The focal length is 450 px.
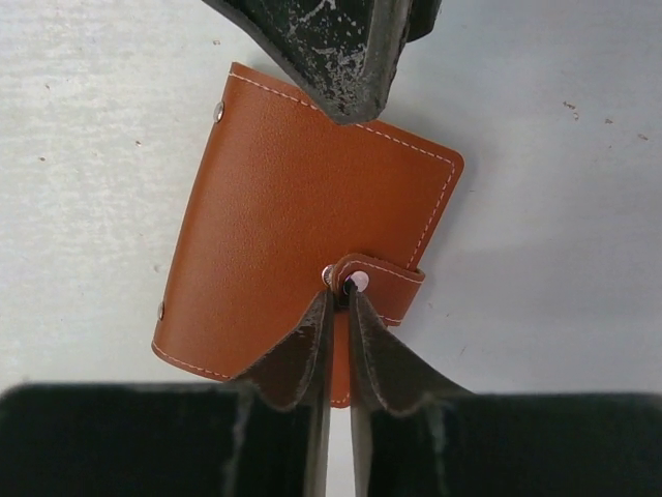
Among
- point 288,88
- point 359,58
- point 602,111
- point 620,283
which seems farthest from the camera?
point 620,283

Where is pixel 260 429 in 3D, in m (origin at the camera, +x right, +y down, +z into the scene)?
(-0.005, 0.014, 0.034)

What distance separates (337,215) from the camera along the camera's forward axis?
14.3 cm

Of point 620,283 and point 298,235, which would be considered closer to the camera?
point 298,235

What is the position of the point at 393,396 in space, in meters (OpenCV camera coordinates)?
(0.010, 0.023, 0.069)

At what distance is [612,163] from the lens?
15.9 centimetres

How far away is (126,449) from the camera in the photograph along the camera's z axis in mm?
31

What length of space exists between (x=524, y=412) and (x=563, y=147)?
0.496 ft

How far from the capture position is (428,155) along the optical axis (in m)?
0.139

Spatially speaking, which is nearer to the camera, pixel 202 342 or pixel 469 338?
pixel 202 342

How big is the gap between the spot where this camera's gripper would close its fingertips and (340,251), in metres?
0.016

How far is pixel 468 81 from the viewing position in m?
0.149

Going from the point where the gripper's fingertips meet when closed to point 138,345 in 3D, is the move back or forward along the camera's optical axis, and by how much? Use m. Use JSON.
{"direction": "forward", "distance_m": 0.029}

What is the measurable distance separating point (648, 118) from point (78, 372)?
0.237 meters

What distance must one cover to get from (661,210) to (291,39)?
6.33 inches

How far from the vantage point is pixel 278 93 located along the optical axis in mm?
131

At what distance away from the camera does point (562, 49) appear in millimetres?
146

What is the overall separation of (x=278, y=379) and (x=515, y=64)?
13.0 cm

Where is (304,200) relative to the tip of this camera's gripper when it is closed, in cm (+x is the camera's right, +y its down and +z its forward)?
(-1.1, -3.2, -0.8)

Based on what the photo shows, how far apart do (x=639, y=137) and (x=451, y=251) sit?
7.9 cm

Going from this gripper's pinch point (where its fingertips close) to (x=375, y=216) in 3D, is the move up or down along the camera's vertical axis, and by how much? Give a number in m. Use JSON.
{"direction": "up", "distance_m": 0.027}

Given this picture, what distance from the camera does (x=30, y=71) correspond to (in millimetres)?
144

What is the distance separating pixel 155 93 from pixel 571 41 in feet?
0.456

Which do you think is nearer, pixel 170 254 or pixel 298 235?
pixel 298 235

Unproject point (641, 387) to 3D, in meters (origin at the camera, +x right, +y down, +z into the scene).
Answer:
(0.140, 0.063, 0.194)

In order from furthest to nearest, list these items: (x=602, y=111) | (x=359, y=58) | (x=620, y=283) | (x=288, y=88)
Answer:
(x=620, y=283) → (x=602, y=111) → (x=288, y=88) → (x=359, y=58)

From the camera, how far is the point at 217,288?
149 mm
